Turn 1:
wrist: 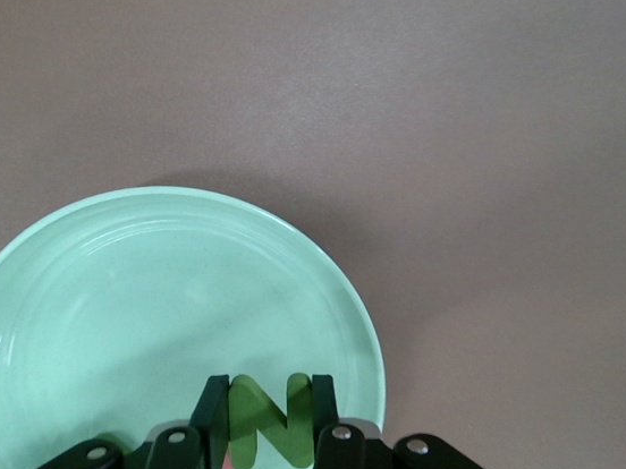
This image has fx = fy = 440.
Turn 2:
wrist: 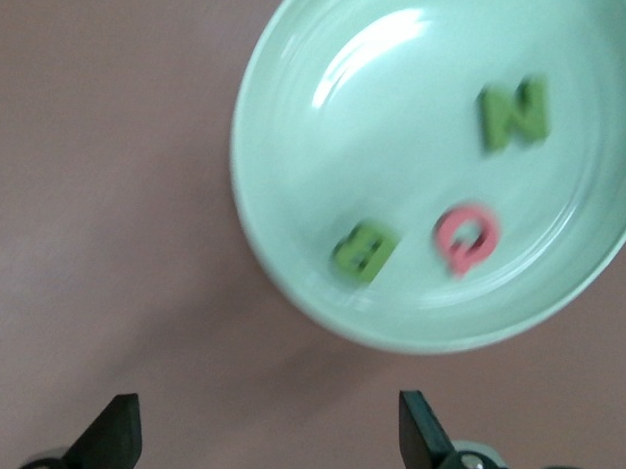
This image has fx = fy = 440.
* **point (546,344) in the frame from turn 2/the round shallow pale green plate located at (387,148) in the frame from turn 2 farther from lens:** Point (546,344) in the frame from turn 2.
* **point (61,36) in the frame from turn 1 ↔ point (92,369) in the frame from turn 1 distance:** 16 cm.
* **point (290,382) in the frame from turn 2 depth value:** 26 cm.
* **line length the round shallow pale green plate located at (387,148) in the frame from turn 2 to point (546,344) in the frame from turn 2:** 15 cm.
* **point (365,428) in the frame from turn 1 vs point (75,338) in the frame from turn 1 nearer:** Point (365,428) in the frame from turn 1.
